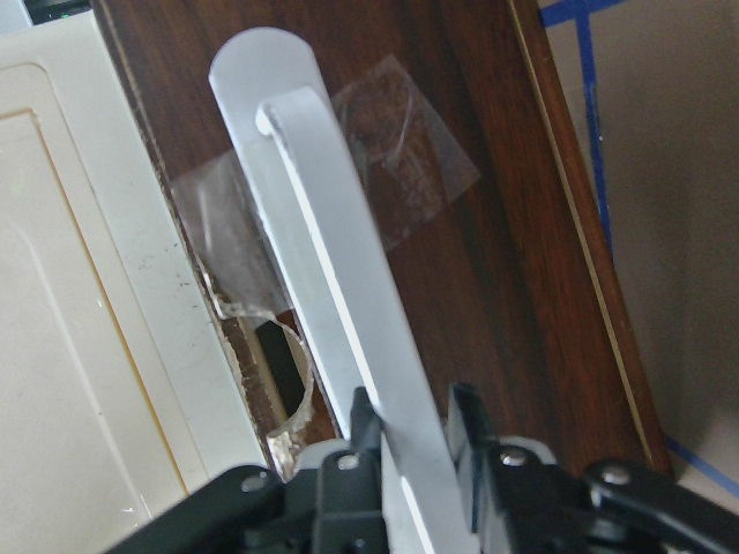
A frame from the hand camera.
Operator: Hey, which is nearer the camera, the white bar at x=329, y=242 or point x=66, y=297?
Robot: The white bar at x=329, y=242, I think.
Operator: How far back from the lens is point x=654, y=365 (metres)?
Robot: Its depth is about 0.295 m.
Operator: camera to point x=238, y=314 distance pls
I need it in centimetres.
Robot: Estimated at 26.0 cm.
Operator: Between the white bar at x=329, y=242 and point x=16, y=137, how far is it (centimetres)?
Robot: I get 19.8 cm.
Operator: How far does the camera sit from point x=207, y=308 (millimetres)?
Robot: Close to 272 mm.
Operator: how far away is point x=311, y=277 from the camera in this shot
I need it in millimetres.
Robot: Approximately 158 mm.
